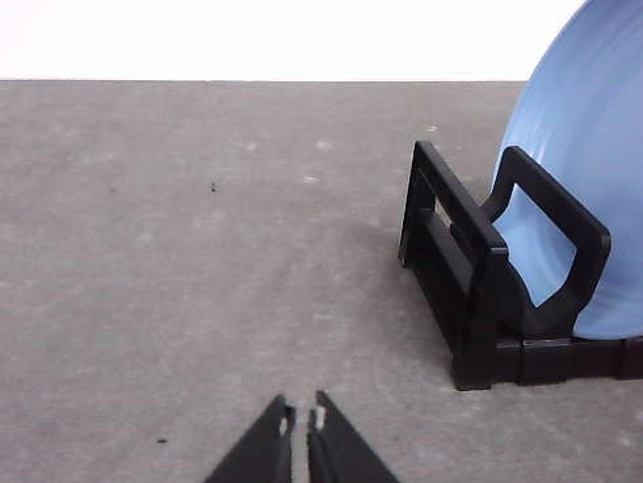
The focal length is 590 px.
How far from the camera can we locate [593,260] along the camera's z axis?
0.267 meters

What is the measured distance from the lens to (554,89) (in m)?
0.375

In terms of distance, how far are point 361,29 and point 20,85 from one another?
0.385 m

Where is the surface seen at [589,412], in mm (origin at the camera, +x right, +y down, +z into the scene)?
(123, 79, 277)

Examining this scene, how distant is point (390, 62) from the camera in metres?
0.707

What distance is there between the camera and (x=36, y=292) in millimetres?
339

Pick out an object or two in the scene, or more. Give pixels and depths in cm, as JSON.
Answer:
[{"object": "blue plate", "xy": [625, 177], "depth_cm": 32.4}]

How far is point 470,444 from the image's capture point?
10.14 inches

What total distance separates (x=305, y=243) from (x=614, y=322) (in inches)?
7.51

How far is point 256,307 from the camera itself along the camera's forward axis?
33.5 cm

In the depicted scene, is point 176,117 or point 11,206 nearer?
point 11,206

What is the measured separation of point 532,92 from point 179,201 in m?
0.251

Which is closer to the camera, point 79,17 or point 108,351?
point 108,351

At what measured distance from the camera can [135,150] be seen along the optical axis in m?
0.519

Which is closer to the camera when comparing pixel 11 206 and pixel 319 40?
pixel 11 206

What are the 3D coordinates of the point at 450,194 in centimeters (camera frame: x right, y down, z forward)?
(6.4, -2.3, 29.9)

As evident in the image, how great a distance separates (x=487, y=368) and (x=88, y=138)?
41.7cm

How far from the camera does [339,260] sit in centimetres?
38.0
